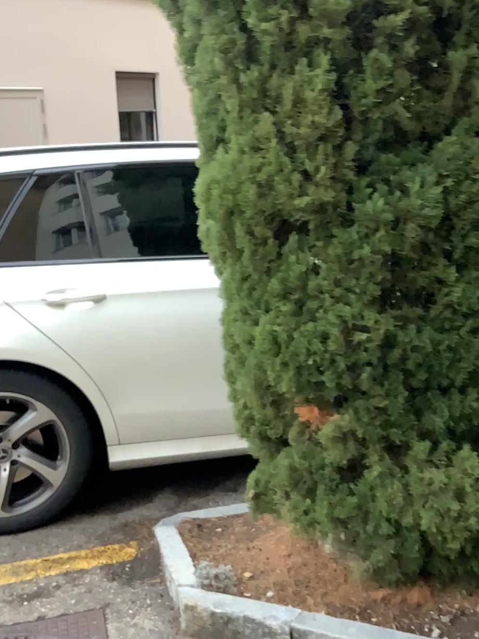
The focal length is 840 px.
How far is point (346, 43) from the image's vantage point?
1990 mm

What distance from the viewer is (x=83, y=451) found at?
10.8 ft

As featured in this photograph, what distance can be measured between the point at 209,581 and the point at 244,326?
86 cm

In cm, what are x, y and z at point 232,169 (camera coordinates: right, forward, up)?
(-2, 211, 38)

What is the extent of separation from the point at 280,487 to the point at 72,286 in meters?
1.24

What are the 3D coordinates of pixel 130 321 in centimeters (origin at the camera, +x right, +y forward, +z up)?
(-41, 321, -1)

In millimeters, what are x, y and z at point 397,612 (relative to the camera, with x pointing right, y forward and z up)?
(459, 2399, -850)

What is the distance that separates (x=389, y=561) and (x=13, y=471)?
1.57 metres

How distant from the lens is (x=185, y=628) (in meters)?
2.48

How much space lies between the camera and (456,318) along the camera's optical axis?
7.14 feet

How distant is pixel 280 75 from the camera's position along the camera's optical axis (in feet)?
6.58

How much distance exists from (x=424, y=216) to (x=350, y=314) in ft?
1.00

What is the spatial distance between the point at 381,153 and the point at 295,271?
14.2 inches

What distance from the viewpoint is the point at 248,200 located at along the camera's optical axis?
2110 millimetres

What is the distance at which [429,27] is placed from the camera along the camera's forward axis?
2.01 m

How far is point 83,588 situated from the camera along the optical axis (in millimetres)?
2794

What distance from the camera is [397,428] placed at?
2.27m
